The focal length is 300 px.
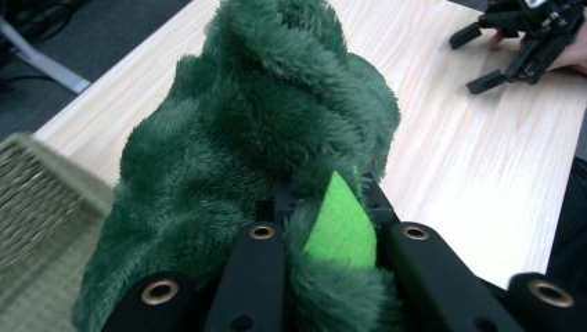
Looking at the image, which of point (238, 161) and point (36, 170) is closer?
point (238, 161)

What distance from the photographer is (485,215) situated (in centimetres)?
33.3

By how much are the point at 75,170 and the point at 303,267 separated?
279 millimetres

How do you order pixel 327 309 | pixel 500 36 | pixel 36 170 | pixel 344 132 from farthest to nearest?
pixel 500 36 > pixel 36 170 > pixel 344 132 > pixel 327 309

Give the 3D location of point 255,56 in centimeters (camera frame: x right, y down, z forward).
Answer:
(-1.1, -3.2, 8.7)

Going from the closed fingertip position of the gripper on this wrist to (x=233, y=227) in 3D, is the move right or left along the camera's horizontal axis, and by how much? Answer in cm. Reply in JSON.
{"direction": "left", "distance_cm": 2.8}

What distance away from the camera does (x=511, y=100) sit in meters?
0.404

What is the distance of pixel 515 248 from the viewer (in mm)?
316

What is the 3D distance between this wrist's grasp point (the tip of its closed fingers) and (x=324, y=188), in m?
0.031

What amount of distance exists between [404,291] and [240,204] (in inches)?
2.21

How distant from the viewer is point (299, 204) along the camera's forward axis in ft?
0.282

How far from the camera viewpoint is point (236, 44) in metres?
0.089

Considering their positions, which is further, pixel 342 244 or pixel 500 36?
pixel 500 36

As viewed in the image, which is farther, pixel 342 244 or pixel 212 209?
pixel 212 209

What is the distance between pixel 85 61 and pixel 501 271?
1714 millimetres

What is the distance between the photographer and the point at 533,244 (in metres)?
0.318

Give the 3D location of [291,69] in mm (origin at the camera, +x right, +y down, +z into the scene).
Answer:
(-1, -28, 86)

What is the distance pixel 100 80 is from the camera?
0.437 metres

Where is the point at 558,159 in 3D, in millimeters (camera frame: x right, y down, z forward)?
(322, -8, 362)

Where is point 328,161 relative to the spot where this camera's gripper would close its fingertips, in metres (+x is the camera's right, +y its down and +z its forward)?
(0.000, -0.009, -0.028)

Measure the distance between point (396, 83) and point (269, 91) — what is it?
37.6 cm

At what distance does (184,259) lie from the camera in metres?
0.088

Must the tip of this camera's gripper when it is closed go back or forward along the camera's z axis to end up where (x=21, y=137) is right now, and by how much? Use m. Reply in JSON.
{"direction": "forward", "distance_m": 0.141}

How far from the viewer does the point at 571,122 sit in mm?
386

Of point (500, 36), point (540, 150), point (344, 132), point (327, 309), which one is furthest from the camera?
point (500, 36)

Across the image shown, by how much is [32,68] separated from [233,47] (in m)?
1.803

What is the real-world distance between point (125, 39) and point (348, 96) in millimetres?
1700
